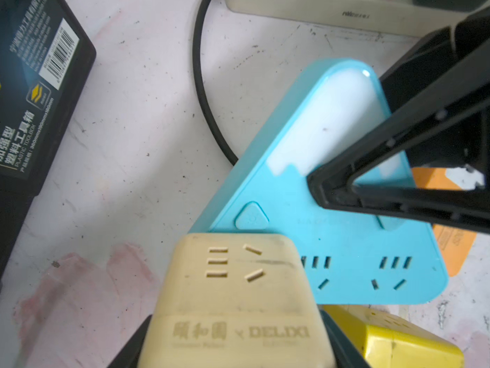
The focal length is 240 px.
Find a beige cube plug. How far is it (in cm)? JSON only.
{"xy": [236, 348], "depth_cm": 6.4}
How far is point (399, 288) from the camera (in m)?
0.128
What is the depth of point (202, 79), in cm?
21.5
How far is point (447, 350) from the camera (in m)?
0.135
